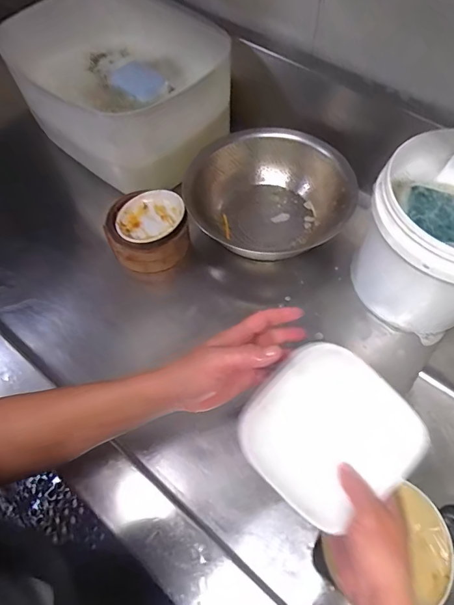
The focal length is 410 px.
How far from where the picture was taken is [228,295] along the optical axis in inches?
31.21

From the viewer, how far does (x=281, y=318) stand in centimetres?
45.0

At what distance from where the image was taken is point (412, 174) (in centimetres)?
58.1

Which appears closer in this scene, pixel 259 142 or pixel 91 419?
pixel 91 419

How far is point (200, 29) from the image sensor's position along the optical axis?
781mm

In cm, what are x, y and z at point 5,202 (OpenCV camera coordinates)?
(-51.3, -23.1, 93.8)

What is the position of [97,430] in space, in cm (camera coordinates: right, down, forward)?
(-13.2, 13.1, 41.3)

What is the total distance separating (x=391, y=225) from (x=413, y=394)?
52.6cm

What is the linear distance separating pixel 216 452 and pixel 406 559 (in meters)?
0.253

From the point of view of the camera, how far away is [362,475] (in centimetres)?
40.2

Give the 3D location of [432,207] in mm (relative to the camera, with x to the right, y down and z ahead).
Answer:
(263, -122, 518)

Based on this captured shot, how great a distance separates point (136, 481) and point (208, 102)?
2.032 feet

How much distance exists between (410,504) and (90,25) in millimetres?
1064

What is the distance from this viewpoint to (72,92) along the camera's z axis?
703 millimetres

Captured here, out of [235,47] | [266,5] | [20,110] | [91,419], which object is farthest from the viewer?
[20,110]

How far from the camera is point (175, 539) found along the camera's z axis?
470 mm

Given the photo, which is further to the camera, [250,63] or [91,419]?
[250,63]

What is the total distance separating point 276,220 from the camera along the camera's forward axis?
2.352 feet

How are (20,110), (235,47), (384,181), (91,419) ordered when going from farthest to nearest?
(20,110) → (235,47) → (384,181) → (91,419)

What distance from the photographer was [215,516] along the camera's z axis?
0.513 m

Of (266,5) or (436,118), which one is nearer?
(436,118)

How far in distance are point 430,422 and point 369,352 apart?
383 mm

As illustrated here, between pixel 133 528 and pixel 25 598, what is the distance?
15.9 cm
